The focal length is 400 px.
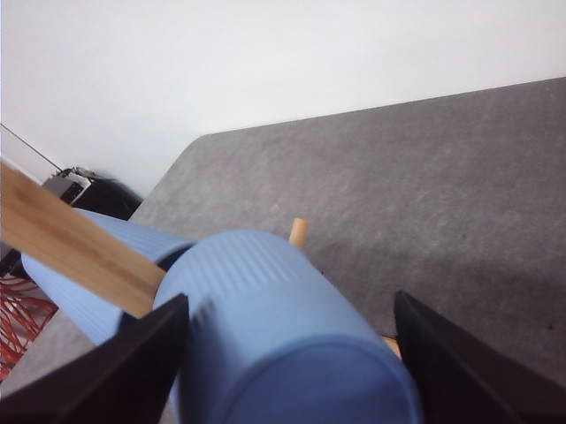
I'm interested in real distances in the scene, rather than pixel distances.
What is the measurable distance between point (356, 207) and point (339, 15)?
247 millimetres

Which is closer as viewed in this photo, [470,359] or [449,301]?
[470,359]

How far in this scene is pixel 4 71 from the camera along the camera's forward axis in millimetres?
1219

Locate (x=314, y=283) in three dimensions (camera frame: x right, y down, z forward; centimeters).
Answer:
(0.7, 2.3, 12.4)

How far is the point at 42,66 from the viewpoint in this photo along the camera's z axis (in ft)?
3.457

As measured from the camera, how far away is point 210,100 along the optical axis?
79.9 centimetres

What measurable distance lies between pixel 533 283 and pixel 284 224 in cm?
30.6

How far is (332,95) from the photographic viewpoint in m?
0.630

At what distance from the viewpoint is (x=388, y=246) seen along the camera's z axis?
1.379ft

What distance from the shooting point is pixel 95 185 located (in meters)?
1.454

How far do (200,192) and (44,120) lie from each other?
3.247ft

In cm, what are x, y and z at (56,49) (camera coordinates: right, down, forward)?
(-55.2, -38.0, 94.5)

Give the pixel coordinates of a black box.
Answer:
(84,189)

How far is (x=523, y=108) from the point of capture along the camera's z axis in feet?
1.420

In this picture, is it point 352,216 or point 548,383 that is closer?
point 548,383

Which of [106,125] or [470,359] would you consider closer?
[470,359]

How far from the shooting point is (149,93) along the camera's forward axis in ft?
2.927

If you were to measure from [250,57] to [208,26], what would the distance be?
8.2cm
